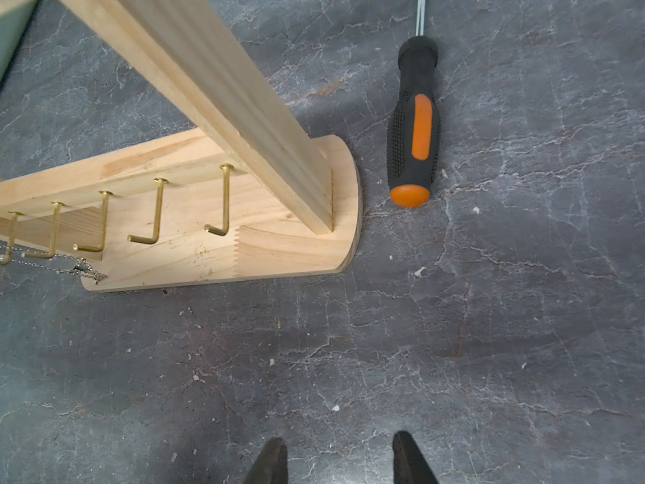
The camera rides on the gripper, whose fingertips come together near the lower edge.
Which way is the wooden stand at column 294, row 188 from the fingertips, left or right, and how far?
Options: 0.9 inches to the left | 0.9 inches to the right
0.9 inches to the left
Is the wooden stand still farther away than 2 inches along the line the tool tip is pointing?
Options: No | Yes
Yes
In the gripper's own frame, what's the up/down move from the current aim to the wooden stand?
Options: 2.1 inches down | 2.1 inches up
2.1 inches up
